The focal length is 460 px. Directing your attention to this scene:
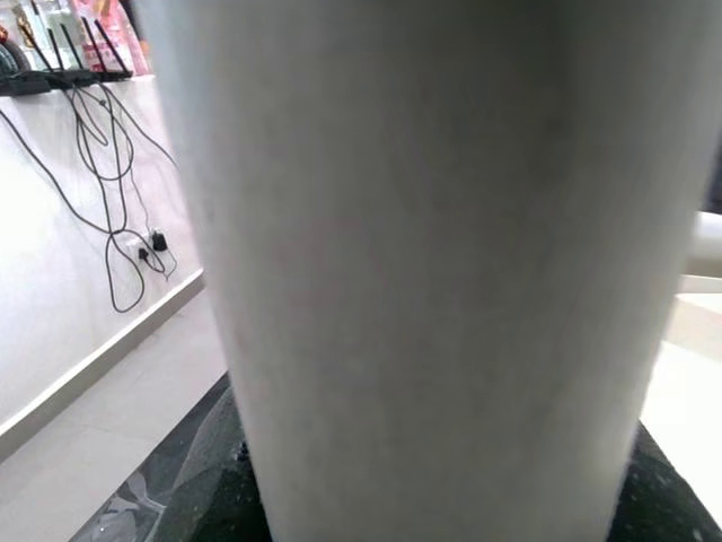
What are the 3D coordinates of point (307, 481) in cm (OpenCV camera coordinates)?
(-0.7, 2.7, 5.8)

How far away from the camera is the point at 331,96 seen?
0.040 m

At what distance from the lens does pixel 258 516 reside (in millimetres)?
62

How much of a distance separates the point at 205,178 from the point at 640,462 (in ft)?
0.218

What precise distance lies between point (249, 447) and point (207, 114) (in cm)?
4.4

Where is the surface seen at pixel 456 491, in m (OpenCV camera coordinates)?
(0.012, 0.027, 0.055)

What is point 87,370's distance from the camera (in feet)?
3.869

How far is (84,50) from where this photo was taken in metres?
1.098

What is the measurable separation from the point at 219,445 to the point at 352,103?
0.050 metres

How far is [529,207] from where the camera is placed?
4.1 cm

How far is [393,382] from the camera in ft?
0.160

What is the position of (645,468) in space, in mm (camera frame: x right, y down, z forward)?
(39, 27, 61)

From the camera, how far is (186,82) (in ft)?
0.146

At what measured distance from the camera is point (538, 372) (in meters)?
0.048

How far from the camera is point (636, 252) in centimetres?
4.5

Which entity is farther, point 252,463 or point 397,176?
point 252,463

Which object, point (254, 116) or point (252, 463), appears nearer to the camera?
point (254, 116)

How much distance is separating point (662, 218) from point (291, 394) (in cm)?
4.3

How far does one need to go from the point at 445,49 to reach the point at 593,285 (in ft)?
0.087
